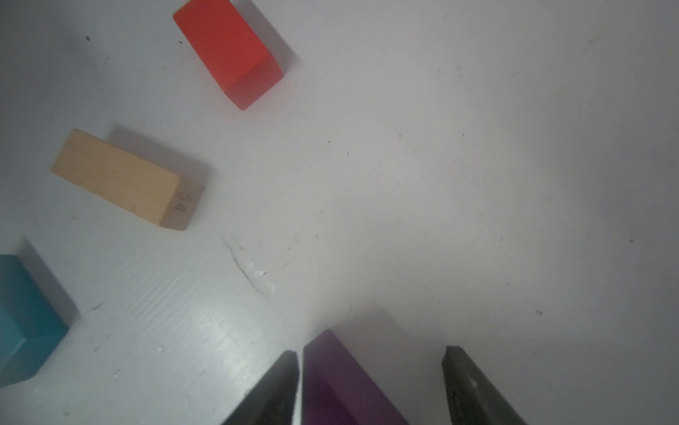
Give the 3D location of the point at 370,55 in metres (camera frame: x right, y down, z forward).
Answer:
(0.014, -0.077, 0.122)

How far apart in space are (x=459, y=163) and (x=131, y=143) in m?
0.168

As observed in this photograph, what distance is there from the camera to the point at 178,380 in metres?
0.107

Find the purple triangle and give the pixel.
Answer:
[338,379]

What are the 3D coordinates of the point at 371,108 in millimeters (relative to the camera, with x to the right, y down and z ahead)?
(14, -50, 117)

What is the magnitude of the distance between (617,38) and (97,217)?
268 millimetres

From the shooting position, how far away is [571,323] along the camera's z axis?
0.094m

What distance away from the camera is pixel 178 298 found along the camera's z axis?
0.112m

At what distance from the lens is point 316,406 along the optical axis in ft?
0.288

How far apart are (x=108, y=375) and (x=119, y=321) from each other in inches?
0.89

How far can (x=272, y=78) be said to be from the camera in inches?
4.79

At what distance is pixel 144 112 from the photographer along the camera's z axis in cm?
12.9

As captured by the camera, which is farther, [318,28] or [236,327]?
[318,28]

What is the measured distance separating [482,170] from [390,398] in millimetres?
99

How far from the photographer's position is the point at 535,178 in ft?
0.345

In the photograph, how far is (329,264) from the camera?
108 millimetres

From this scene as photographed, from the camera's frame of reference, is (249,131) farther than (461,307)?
Yes
